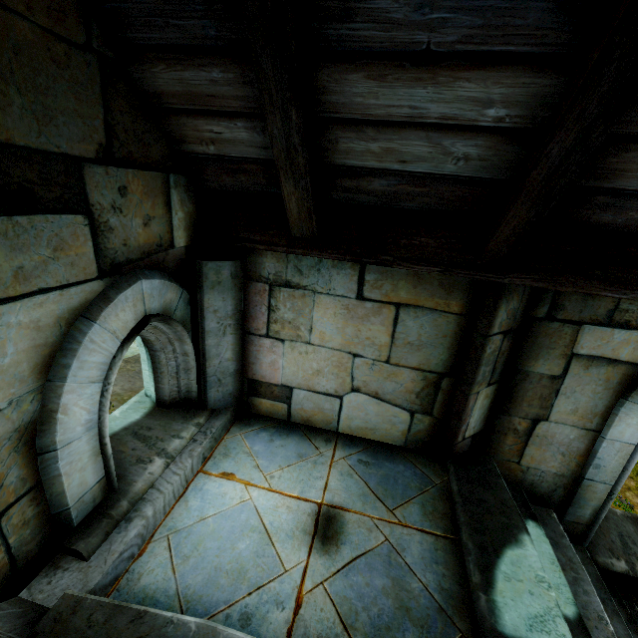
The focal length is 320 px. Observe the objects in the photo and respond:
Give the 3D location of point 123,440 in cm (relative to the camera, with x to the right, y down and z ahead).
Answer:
(-135, 84, 220)

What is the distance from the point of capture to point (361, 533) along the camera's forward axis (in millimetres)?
1932

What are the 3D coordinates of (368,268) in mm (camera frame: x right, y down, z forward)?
(345, -352, 2229)

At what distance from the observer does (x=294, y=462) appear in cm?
240

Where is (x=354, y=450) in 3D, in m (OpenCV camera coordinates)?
(0.29, 1.06, 2.57)

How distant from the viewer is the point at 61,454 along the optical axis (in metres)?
1.49

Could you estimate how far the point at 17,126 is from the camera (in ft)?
3.77

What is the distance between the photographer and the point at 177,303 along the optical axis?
2174mm

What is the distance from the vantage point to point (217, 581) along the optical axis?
1.63m

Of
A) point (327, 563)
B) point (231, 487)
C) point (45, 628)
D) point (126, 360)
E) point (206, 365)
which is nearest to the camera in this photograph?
point (45, 628)

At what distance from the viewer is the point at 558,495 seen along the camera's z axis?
9.15 ft

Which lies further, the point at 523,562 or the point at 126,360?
the point at 126,360

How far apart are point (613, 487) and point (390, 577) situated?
7.27 ft

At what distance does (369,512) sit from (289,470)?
62 centimetres

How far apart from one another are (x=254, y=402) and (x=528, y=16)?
2796 mm

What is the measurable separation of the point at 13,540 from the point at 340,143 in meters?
2.37

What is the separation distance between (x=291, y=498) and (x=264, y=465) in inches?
13.6

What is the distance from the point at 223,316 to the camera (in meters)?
2.38

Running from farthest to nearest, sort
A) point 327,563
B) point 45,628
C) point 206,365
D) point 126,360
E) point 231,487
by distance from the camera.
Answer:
point 126,360 → point 206,365 → point 231,487 → point 327,563 → point 45,628

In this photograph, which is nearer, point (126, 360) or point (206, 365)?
point (206, 365)

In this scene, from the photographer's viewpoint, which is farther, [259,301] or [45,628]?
[259,301]

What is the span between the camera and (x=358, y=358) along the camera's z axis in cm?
248

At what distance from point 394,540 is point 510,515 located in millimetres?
839
